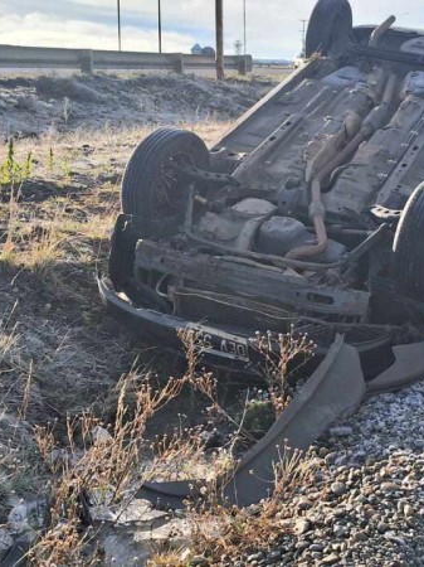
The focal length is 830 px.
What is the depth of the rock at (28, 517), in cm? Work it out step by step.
Endpoints: (7, 516), (43, 516)
Actual span ≈ 16.6 cm
Span in the image = 43 - 7 = 36 px
Distance from the camera = focal length * actual span / span in the image = 830 * 16.6 / 36 = 382.7 cm
